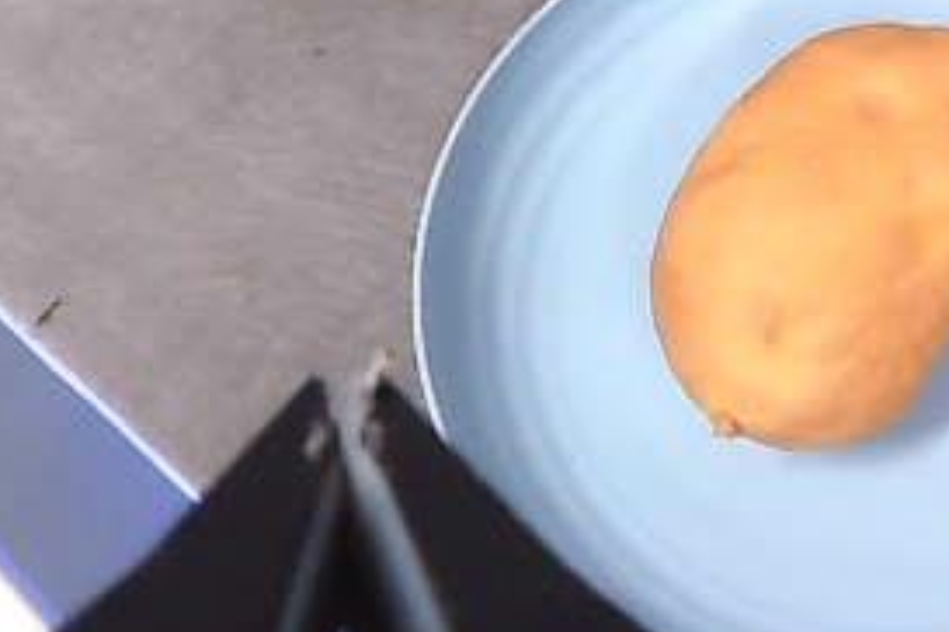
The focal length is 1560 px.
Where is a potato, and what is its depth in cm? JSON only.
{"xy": [832, 234], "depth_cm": 29.5}
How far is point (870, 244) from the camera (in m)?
0.293
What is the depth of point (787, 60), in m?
0.325
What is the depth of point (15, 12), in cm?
47.2
